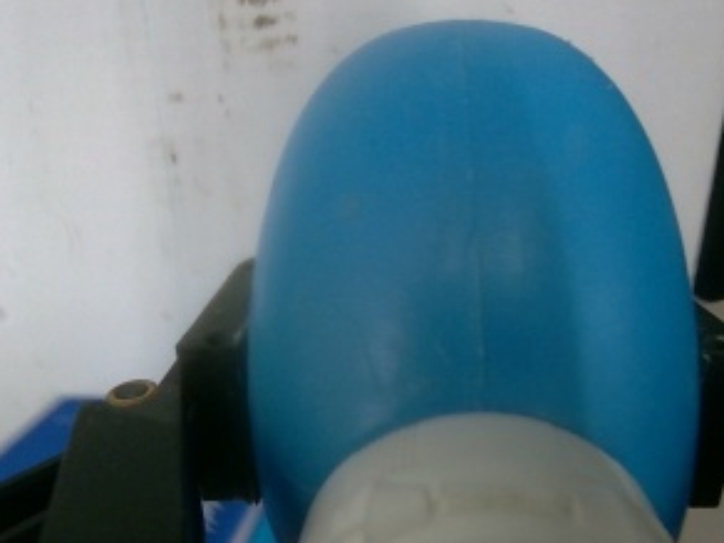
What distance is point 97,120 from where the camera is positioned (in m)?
0.294

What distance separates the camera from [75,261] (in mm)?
320

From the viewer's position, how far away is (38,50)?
284 millimetres

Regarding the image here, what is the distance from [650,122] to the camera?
27.6 cm

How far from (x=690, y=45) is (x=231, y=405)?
0.294m

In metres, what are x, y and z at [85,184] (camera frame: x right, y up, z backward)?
(-0.153, 0.048, -0.305)

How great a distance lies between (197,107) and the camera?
0.288 m

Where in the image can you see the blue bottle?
[469, 259]

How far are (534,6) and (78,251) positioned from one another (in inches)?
11.12

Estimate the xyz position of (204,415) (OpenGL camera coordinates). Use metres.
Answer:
(-0.022, -0.021, -0.078)

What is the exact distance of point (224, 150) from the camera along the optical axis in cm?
29.4

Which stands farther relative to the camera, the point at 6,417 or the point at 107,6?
the point at 6,417

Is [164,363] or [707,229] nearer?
[707,229]

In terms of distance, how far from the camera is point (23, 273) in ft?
1.065

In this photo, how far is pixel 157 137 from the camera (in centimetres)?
29.4

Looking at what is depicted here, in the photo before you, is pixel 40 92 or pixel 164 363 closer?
pixel 40 92

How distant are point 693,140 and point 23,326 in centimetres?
40.0

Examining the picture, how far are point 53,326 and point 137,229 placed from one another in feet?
0.282
